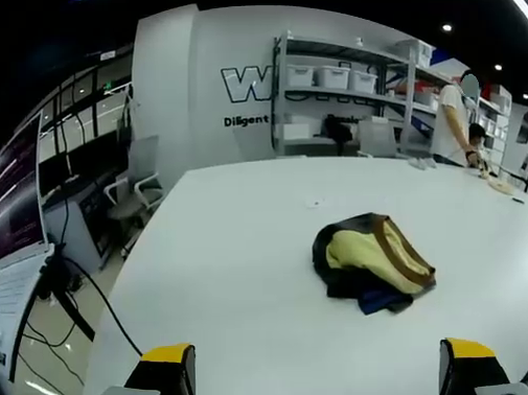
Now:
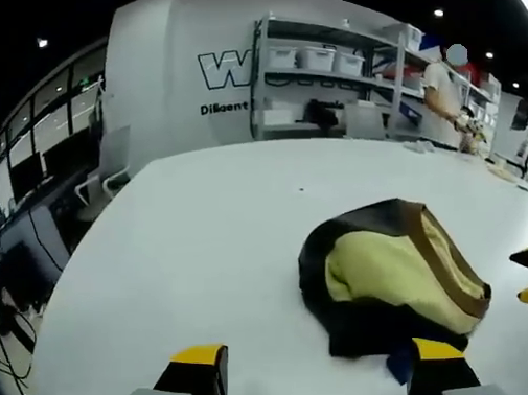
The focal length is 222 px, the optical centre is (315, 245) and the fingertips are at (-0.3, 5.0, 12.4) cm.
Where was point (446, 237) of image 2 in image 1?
[400, 235]
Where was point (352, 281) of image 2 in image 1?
[340, 257]
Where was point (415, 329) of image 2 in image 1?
[376, 286]
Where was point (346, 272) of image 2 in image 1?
[337, 252]
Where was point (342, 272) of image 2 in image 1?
[335, 252]
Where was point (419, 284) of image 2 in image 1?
[376, 260]
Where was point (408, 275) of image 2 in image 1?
[370, 255]
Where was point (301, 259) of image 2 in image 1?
[314, 246]
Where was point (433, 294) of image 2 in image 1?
[385, 266]
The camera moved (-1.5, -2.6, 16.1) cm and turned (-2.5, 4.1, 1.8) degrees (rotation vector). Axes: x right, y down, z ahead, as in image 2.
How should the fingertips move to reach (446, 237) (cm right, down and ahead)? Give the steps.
Same point in image 1: (400, 235)
Lens distortion: too large to triangulate
Depth by eye: about 19.2 cm
Right of the camera: about 13.0 cm
Down from the camera: about -0.7 cm
From the fingertips = (right, down, depth) - fingertips = (13.0, -0.7, 19.2) - (-0.3, 5.0, 12.4) = (13.3, -5.7, 6.8) cm
If I closed now, would that point be between the fingertips? no
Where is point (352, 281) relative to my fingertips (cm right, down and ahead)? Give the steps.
Same point in image 1: (340, 257)
Lens distortion: small
Without the rotation = (340, 257) rotated by (2.5, -4.1, -1.8) degrees = (324, 247)
Shift in y = 247 - 281 = -34 px
Pixels from centre = 247 - 245 = 2 px
Depth = (focal length * move down - pixels from centre * move ahead) / shift = (222 * (-2.6) - 2 * 16.1) / (-34) = (-577.2 - 32.2) / (-34) = -609.4 / (-34) = 17.9 cm
Right of the camera = (x - centre x) * depth / focal length = (352 - 315) * 17.9 / 222 = 3.0 cm
Down from the camera = (y - centre y) * depth / focal length = (281 - 245) * 17.9 / 222 = 2.9 cm
From the fingertips = (right, down, depth) - fingertips = (3.0, 2.9, 17.9) - (-0.3, 5.0, 12.4) = (3.3, -2.1, 5.5) cm
If I closed now, would that point be between the fingertips? no
